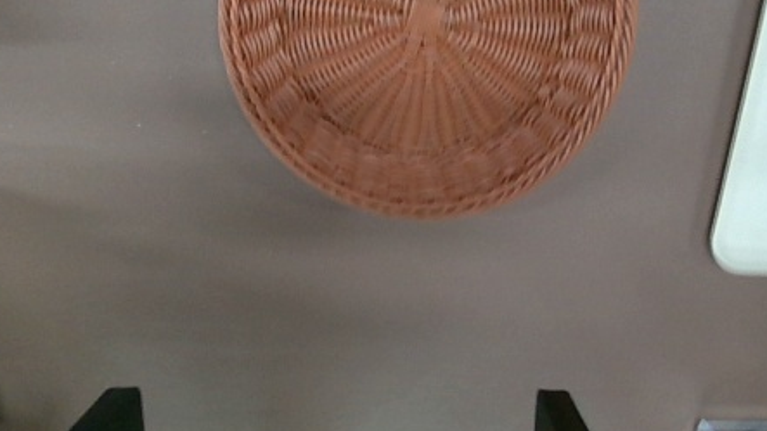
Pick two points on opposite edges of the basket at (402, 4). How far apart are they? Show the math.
Real size ~ 29.0 cm
Edge pixels: (220, 4), (636, 4)
Size in pixels = 636 - 220 = 416 px
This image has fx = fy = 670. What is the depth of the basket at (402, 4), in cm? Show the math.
Distance from the camera = focal length * real size / size in pixels = 670 * 29.0 / 416 = 46.7 cm
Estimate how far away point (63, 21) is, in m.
0.519
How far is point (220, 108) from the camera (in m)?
0.545
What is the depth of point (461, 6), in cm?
50.9
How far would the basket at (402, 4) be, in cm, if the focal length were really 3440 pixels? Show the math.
Distance from the camera = focal length * real size / size in pixels = 3440 * 29.0 / 416 = 239.8 cm
